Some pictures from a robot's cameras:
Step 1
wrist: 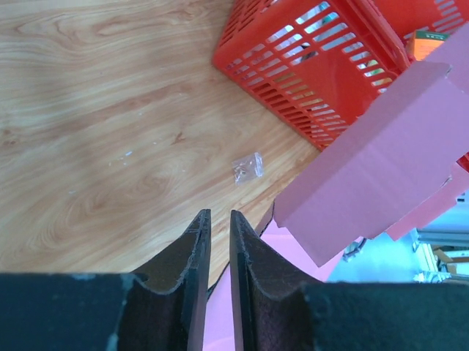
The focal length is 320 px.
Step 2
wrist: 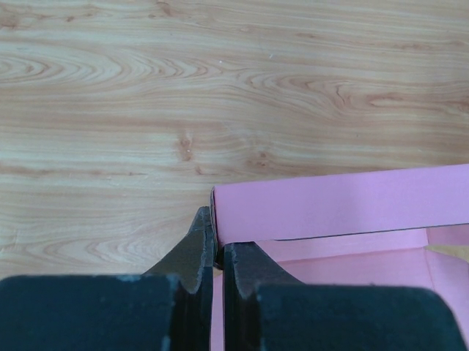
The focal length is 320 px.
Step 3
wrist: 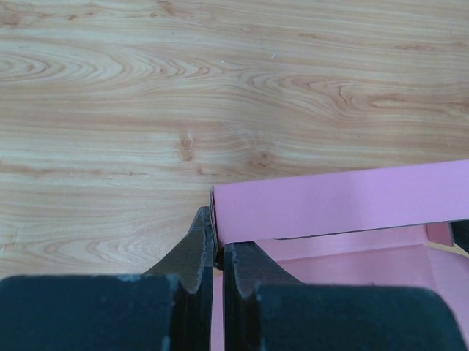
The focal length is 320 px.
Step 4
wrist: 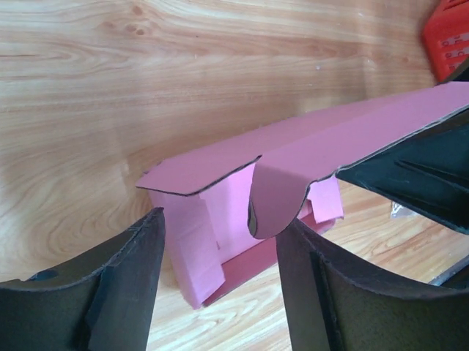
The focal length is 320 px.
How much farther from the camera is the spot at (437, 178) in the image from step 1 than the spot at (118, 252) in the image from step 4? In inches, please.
0.8in

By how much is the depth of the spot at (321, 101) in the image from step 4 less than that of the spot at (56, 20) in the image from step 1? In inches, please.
3.3in

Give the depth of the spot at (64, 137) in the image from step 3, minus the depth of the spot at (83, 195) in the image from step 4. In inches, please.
7.3in

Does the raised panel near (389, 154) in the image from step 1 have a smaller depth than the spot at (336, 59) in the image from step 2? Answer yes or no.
yes

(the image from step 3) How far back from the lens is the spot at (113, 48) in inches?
approximately 14.6in

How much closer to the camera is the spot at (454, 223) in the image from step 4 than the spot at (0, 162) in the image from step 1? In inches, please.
4.6in

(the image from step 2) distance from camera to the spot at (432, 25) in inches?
approximately 17.4in

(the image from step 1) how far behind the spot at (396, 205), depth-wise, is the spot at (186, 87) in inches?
approximately 12.9in

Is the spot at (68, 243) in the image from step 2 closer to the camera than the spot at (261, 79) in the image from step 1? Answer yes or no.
yes

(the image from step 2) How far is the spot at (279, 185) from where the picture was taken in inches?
approximately 4.3in

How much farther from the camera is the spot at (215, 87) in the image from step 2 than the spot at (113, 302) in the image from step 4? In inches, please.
12.0in

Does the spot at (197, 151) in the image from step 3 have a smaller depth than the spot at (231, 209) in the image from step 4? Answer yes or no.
no

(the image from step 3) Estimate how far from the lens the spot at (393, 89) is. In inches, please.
approximately 16.4in

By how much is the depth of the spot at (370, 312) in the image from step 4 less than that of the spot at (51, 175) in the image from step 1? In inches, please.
10.6in

